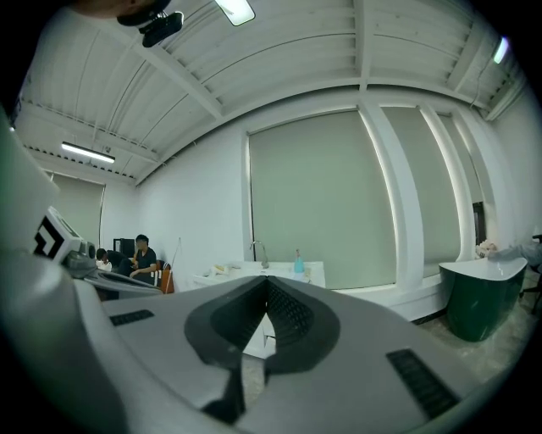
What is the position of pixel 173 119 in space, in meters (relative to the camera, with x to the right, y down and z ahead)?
(-1.471, -1.435, 1.363)

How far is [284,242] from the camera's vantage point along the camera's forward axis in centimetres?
134.2

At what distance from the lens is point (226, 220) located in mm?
1399

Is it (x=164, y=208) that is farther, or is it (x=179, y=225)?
(x=164, y=208)

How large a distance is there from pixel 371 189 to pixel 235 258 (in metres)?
1.581

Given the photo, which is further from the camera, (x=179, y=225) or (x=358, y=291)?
(x=179, y=225)

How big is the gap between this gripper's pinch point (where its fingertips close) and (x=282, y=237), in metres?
1.268

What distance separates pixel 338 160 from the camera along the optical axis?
1.221 meters

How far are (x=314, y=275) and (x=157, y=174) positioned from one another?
3496 mm

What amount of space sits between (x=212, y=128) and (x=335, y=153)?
5.575 feet

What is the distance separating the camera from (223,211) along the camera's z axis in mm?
1432

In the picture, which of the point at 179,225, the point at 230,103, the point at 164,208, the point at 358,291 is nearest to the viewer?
the point at 358,291

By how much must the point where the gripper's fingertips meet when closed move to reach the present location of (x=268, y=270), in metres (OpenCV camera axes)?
(-0.016, 0.428, 0.944)

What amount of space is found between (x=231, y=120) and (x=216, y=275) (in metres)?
1.998

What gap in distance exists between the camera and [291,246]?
1.311 meters

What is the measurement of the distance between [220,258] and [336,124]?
2.099 metres

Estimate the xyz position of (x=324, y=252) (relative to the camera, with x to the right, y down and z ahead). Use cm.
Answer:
(52.6, 36.8, 118.8)

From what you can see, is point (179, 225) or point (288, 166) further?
point (179, 225)

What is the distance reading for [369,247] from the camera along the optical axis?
1.039 m

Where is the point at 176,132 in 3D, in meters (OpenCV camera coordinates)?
(-1.584, -1.374, 1.628)

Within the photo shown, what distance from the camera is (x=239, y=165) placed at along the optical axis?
1428 mm

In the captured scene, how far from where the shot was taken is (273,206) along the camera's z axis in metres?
1.429

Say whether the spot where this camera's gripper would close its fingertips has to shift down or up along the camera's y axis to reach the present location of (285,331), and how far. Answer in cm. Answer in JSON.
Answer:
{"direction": "down", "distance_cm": 2.2}

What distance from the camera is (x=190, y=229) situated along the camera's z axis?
1617mm

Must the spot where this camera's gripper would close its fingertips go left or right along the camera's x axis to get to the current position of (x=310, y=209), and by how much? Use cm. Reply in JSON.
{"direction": "right", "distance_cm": 40.5}

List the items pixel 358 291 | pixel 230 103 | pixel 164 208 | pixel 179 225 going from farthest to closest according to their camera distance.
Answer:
pixel 164 208
pixel 179 225
pixel 230 103
pixel 358 291

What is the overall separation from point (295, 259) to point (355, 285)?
669 millimetres
